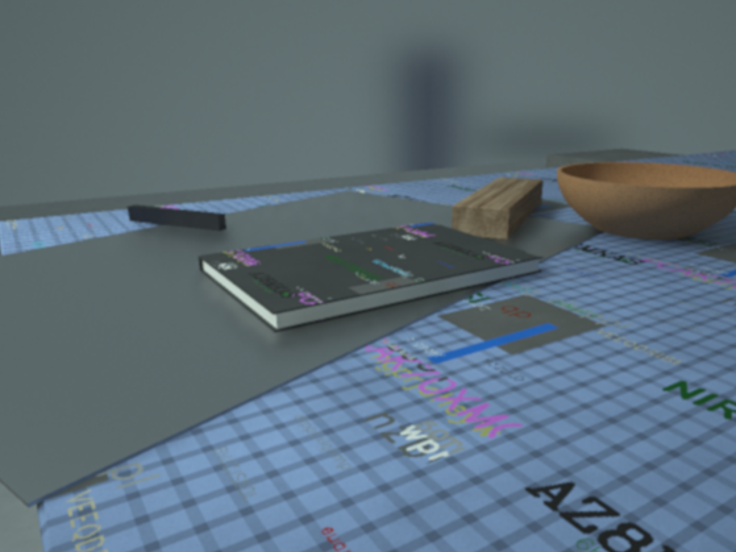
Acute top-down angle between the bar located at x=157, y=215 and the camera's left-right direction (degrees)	26
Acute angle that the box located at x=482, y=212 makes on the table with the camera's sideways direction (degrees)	66
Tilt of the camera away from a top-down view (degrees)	73
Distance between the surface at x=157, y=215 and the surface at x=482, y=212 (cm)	26.9
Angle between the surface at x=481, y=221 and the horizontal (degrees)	90
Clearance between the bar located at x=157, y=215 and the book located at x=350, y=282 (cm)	10.2
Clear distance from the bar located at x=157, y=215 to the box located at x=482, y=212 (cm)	18.3
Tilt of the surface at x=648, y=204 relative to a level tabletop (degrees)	68
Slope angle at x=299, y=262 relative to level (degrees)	0
